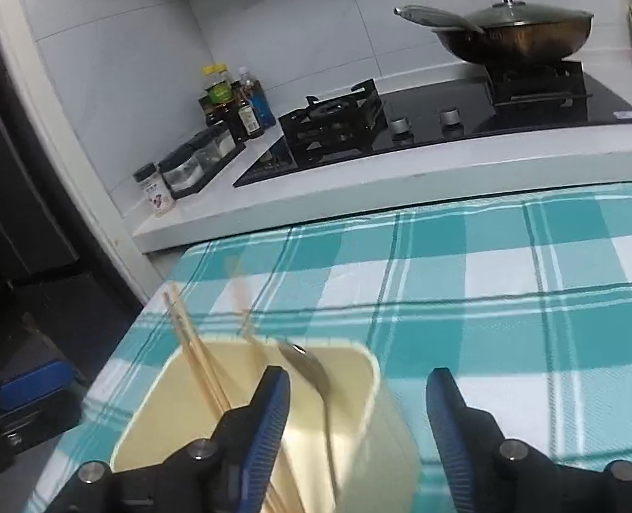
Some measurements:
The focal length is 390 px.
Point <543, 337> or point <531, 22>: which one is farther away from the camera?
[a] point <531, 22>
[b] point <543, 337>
[a]
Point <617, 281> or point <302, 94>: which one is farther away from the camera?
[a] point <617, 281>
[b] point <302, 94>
[b]
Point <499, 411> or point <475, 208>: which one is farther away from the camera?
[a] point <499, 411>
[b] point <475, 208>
[b]
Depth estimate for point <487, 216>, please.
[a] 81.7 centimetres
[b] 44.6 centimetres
[b]
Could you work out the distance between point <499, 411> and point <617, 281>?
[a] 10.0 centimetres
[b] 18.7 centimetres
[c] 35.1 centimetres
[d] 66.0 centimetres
[b]
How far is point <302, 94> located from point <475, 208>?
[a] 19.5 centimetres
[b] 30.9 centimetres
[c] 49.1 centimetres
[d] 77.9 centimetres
[d]
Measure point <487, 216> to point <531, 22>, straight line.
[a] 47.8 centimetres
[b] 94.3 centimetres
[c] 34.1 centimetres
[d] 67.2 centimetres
[c]
